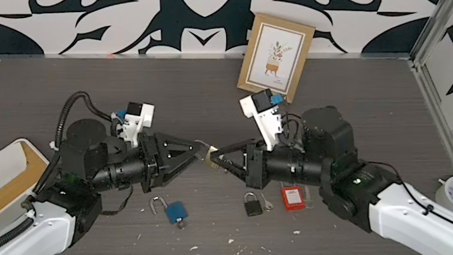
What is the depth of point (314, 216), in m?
0.95
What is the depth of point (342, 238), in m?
0.92
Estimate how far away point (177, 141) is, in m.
0.74
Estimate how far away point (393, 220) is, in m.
0.56
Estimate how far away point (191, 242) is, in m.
0.92
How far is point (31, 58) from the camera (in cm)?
126.9
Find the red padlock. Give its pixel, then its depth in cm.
(293, 198), 96.1 cm
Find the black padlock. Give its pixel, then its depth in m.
(252, 205), 0.963 m
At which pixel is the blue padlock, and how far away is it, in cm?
(176, 212), 95.2 cm
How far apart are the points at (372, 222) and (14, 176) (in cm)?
68.8
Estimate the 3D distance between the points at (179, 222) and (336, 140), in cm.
43.2
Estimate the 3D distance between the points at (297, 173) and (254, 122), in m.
0.10
